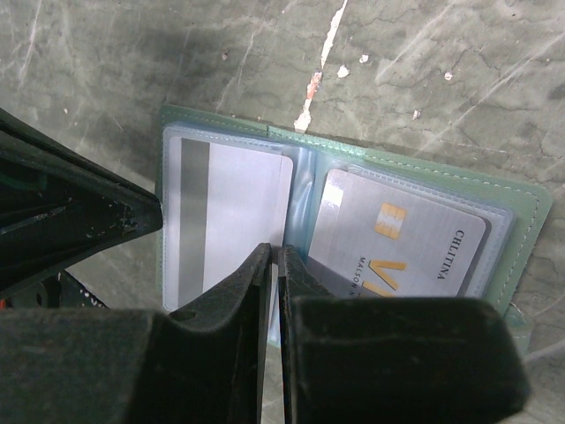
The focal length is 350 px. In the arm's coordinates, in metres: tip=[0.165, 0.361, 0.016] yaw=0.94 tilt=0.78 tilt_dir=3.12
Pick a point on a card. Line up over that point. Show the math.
Card: at (233, 212)
Spot straight below the gripper: (289, 244)
Offset right in the image ≈ -0.021 m
Offset up in the image ≈ 0.015 m
Image right, in the arm's axes = (cos(yaw), sin(yaw)) = (cos(0.94), sin(0.94)) = (0.590, 0.808)
Image up, in the arm's axes = (-sin(yaw), cos(yaw)) = (-0.808, 0.590)
Move = offset right × image right + offset up × image up = -0.021 × (0.590, 0.808) + 0.015 × (-0.808, 0.590) = (-0.025, -0.008) m
Target = tip + move = (0.165, 0.361) + (-0.025, -0.008) = (0.140, 0.353) m
Length of the move = √((-0.025)² + (-0.008)²) = 0.026 m
Lined up already (within 0.02 m)? 0.026 ≥ 0.02, so no
